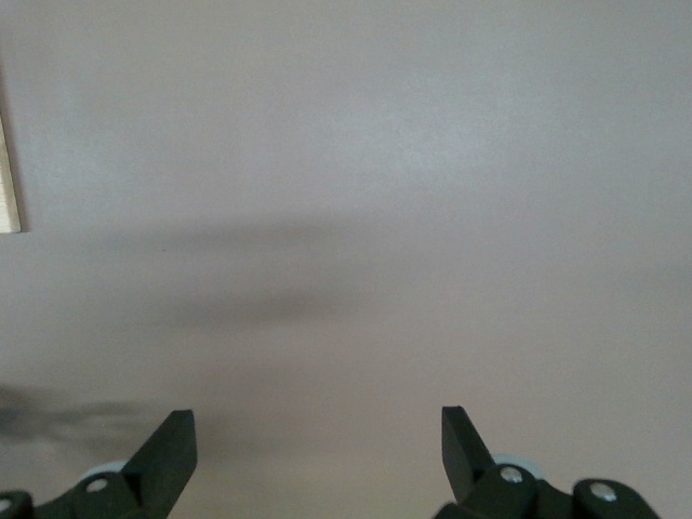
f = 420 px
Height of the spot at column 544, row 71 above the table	0.0cm
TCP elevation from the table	39.0cm
